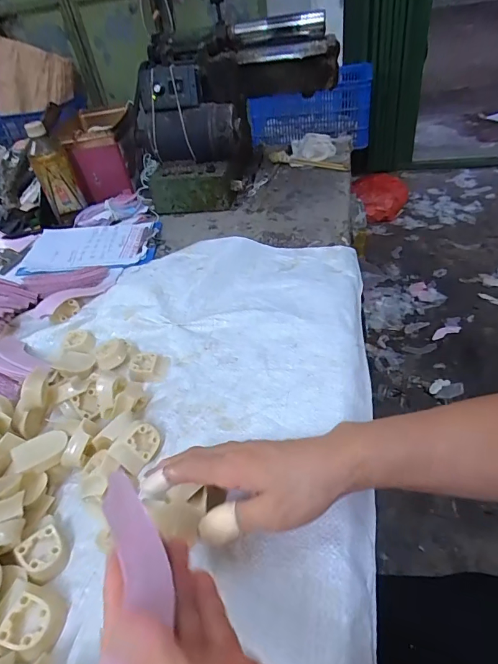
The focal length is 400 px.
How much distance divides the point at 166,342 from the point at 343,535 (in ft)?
0.966

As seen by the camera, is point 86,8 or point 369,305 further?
point 86,8

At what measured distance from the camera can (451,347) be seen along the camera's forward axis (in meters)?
1.350

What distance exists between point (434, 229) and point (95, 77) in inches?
82.78

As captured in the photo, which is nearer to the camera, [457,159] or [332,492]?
[332,492]

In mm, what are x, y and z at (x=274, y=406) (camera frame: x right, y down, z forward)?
(26, 76, 406)

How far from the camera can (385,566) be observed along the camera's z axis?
0.884 m

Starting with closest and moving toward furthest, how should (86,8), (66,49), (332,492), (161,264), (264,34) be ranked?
(332,492), (161,264), (264,34), (86,8), (66,49)

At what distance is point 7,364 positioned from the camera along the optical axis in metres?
0.449

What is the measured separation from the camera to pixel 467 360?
1.316 metres

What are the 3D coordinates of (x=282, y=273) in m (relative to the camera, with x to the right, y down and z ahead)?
(0.048, -0.083, 0.573)

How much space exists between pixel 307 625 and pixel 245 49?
0.827 m

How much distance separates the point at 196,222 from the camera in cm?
72.8

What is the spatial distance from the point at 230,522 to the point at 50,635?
0.151 metres

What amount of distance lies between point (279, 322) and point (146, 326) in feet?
0.562

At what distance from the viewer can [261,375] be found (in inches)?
17.34

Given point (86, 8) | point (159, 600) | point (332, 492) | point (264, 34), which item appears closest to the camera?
point (159, 600)

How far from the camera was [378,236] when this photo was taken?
1.899 m

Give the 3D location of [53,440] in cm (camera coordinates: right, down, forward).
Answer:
(-18.0, 10.0, 36.7)

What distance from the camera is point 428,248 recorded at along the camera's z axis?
180.7 cm

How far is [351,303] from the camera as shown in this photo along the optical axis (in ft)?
1.660

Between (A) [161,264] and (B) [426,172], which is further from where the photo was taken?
(B) [426,172]

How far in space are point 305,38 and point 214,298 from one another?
1.576 feet
